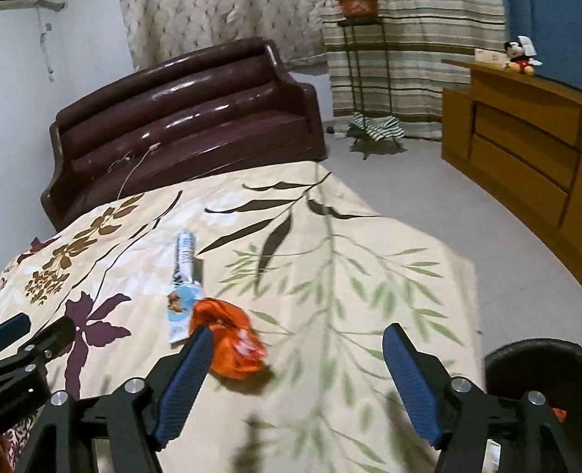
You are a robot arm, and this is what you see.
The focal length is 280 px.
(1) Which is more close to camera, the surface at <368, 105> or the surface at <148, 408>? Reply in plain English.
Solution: The surface at <148, 408> is closest.
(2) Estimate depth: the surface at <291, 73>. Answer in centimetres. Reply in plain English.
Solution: 211.9 centimeters or so.
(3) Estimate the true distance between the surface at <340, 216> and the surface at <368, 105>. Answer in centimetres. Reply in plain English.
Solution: Estimated: 193.3 centimeters.
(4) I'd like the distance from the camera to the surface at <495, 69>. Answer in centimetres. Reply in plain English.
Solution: 82.7 centimeters.
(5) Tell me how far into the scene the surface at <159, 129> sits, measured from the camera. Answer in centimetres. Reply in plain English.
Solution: The depth is 178.4 centimeters.
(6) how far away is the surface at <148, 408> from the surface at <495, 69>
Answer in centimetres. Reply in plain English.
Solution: 143.3 centimeters or so.
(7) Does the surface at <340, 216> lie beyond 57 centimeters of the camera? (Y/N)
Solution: N
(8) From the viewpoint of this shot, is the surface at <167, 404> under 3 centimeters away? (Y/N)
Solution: N
